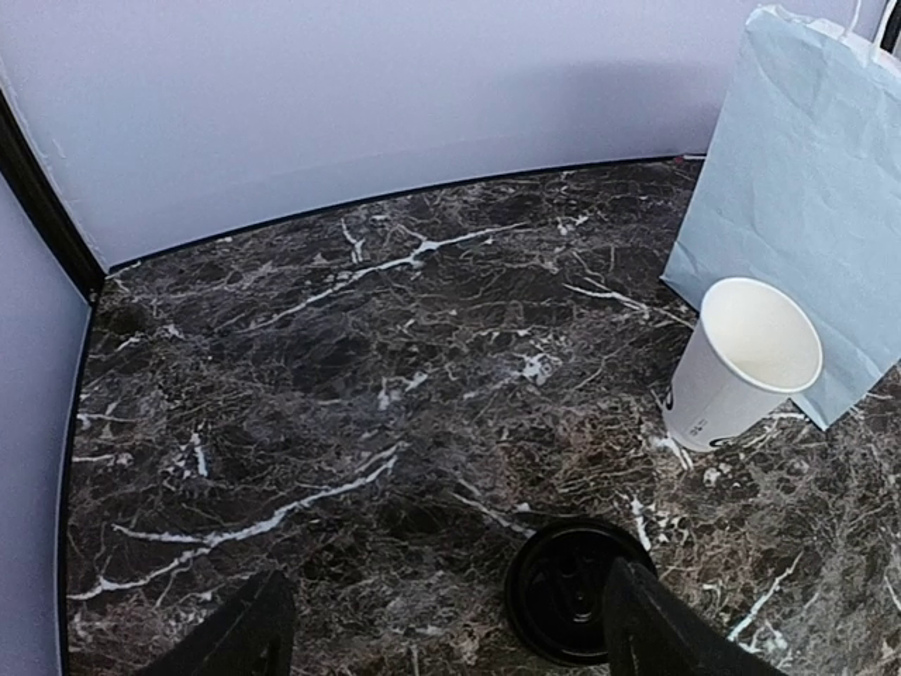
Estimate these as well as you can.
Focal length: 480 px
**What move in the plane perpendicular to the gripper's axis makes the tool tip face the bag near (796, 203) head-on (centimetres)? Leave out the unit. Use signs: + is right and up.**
(24.0, 6.7)

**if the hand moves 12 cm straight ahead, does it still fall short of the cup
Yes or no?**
yes

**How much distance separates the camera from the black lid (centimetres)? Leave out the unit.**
25.9

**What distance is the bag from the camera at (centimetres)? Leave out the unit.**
25.8

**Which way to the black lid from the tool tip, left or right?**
right

